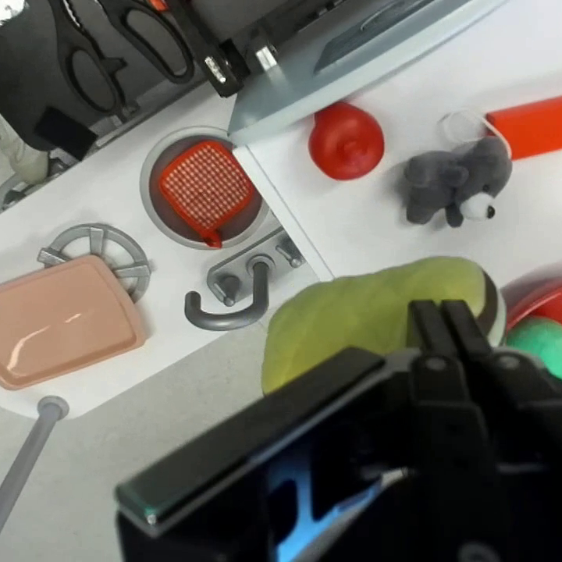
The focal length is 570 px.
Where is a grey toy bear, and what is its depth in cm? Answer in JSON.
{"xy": [457, 182], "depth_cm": 31.8}
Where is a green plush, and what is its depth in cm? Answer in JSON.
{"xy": [346, 313], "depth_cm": 17.8}
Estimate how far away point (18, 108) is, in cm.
42.9
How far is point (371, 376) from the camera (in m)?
0.121
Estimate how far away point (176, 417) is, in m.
1.416
